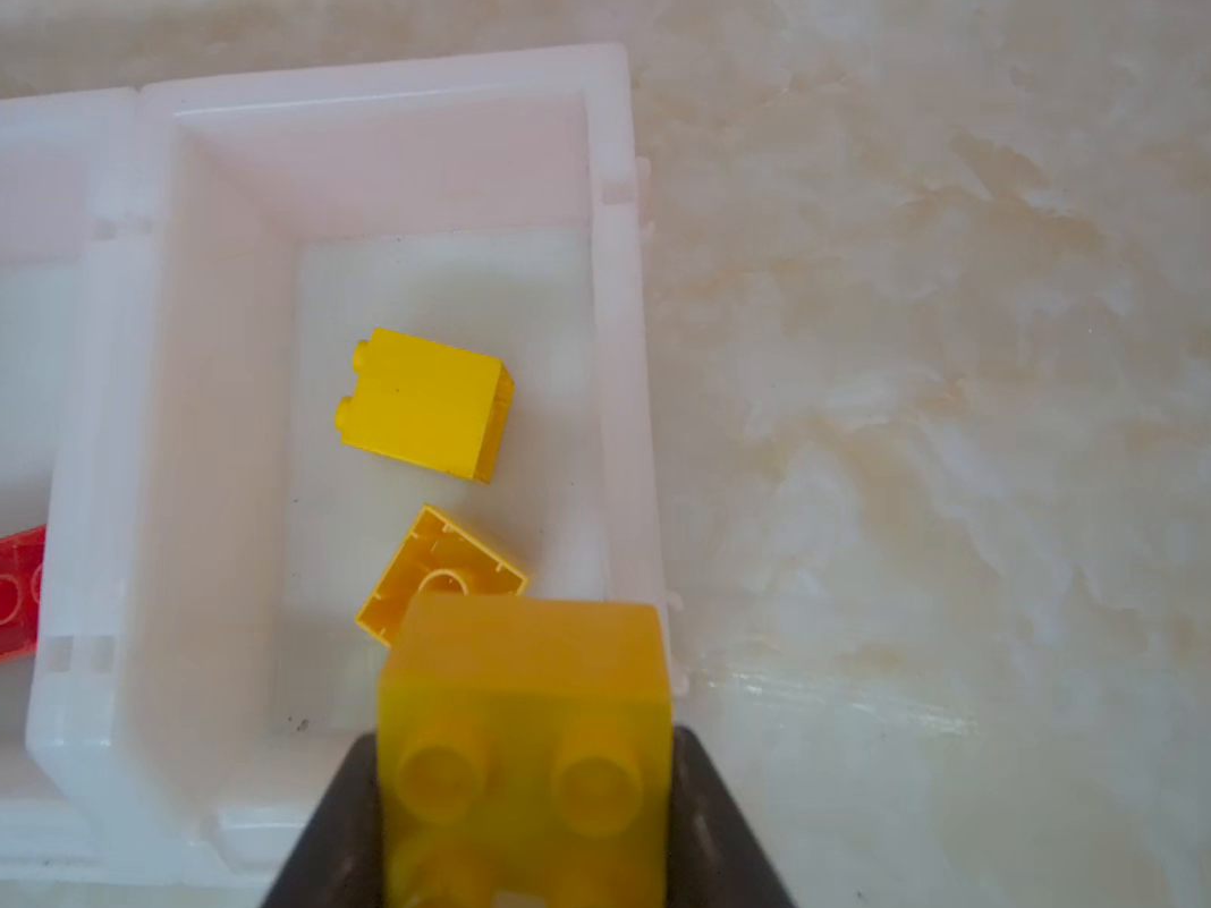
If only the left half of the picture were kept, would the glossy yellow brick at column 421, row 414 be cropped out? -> no
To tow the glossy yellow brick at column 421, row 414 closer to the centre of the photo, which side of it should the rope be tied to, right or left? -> right
